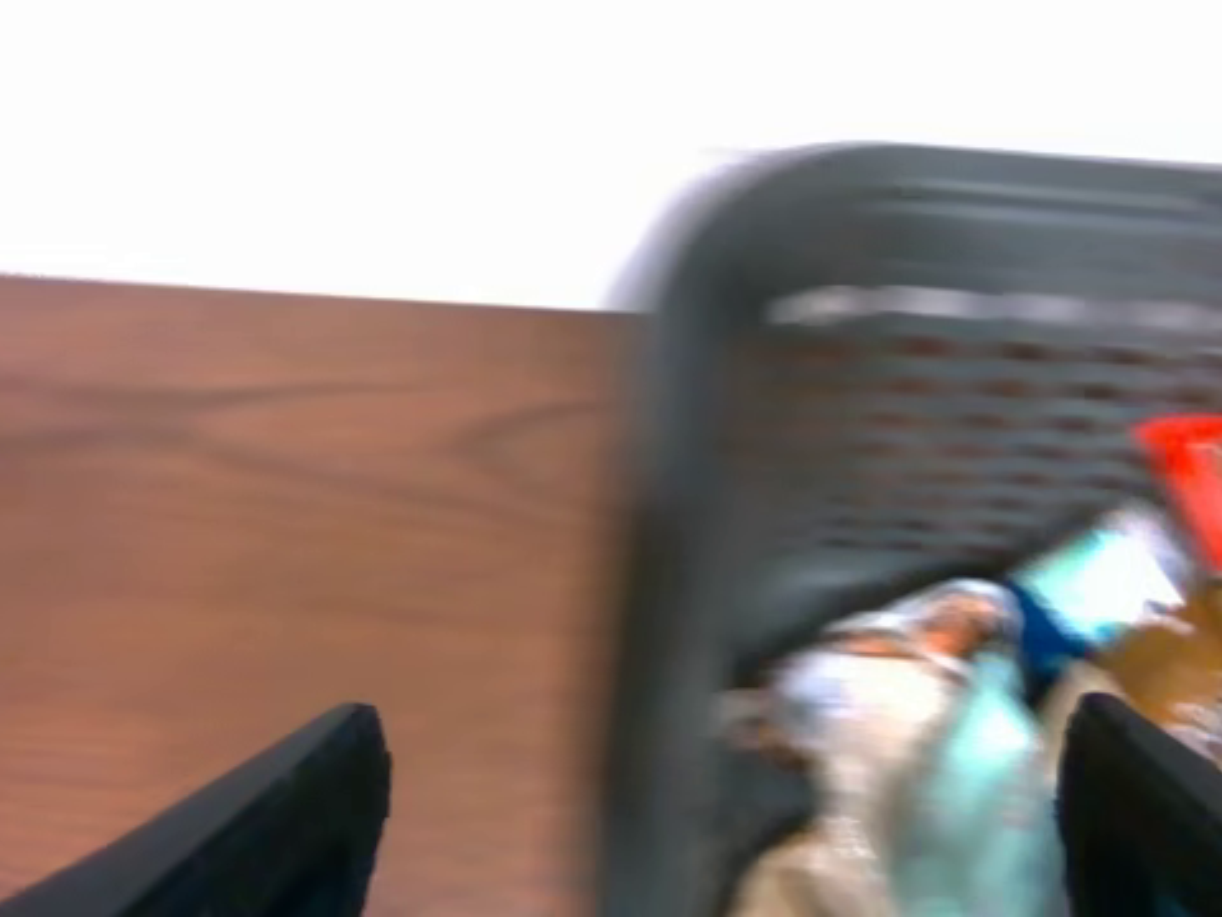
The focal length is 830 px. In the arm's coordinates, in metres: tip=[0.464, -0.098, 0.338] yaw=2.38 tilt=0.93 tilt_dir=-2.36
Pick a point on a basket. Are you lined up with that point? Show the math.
Basket: at (940, 309)
Where the gripper would land if lowered straight down: (652, 848)
Gap right in the image ≈ 0.086 m
Gap up in the image ≈ 0.148 m
Image right, in the arm's axes = (cos(yaw), sin(yaw)) = (cos(2.38), sin(2.38)) = (-0.724, 0.690)
Image up, in the arm's axes = (-sin(yaw), cos(yaw)) = (-0.690, -0.724)
Move = gap right · image right + gap up · image up = 0.086 · (-0.724, 0.690) + 0.148 · (-0.690, -0.724) = (-0.164, -0.048) m
Goal = tip + move = (0.464, -0.098) + (-0.164, -0.048) = (0.300, -0.146) m
Length of the move = √((-0.164)² + (-0.048)²) = 0.171 m
Lined up (within 0.02 m)? 0.171 ≥ 0.02, so no
